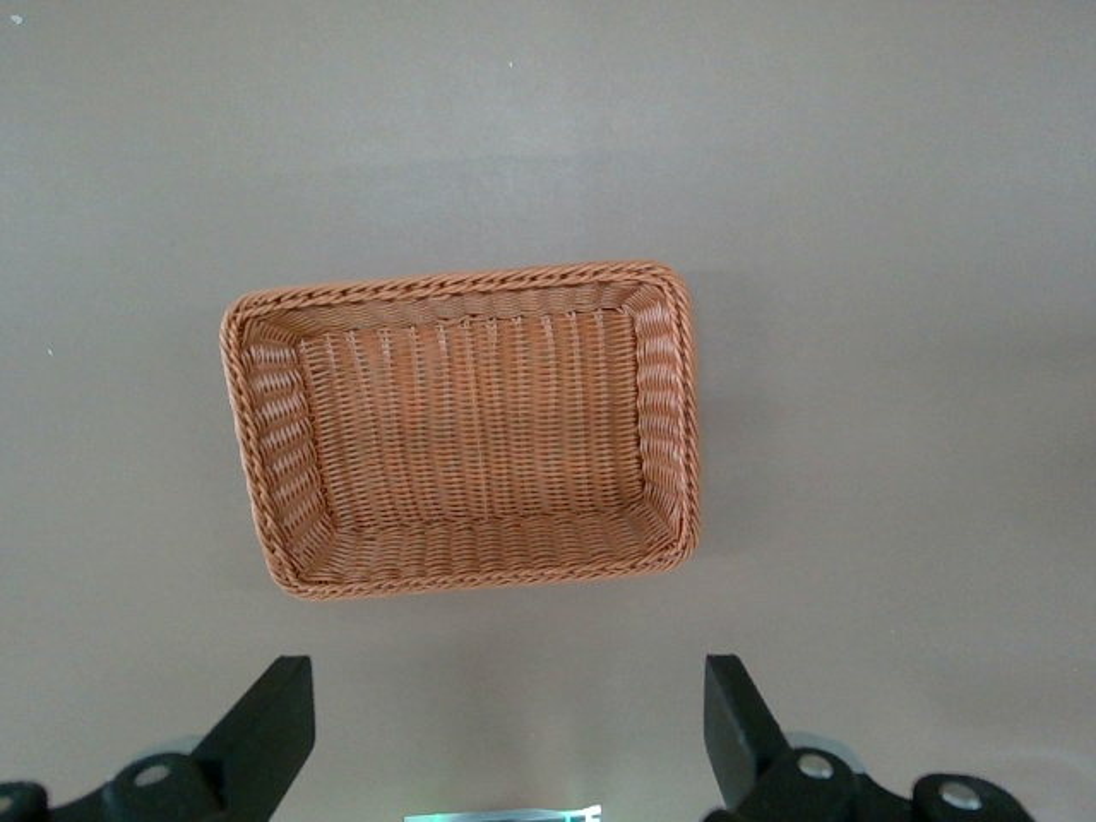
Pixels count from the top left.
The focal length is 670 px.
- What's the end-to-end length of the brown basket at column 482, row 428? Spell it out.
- Three hundred forty-three millimetres.
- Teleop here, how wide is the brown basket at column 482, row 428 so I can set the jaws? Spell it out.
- Two hundred forty-three millimetres.
